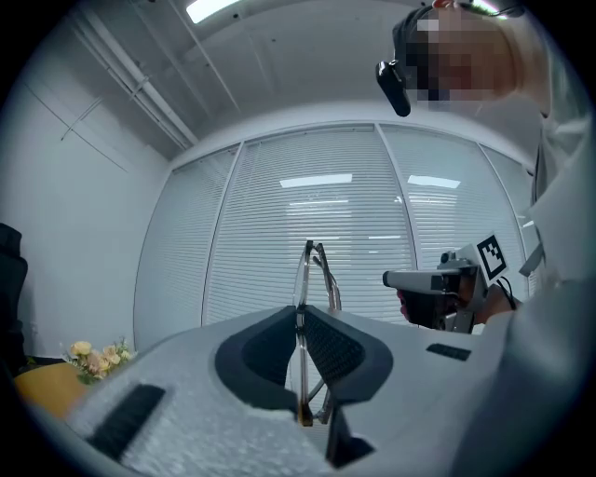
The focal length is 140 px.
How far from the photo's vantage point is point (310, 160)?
2.769 ft

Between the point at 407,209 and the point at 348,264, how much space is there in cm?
40.8

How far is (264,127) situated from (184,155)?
1142mm

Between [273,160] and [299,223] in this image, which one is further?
[273,160]

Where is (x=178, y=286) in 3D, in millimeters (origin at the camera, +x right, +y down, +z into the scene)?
(-818, 337, 751)

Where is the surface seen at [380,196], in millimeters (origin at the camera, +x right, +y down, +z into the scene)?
(432, -217, 669)

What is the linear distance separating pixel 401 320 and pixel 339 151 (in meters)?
1.005

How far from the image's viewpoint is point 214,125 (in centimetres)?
140.2

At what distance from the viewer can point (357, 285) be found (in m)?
0.569

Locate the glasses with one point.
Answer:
(304, 272)

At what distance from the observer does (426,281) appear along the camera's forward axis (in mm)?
131

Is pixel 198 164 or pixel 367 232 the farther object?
pixel 198 164

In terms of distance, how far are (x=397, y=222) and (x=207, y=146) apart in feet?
6.017

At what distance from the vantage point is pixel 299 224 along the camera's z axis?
0.717 metres

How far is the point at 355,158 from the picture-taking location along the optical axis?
779 millimetres

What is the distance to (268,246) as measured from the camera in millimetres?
716

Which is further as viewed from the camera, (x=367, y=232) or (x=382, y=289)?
(x=367, y=232)

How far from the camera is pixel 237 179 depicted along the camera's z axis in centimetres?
93.1
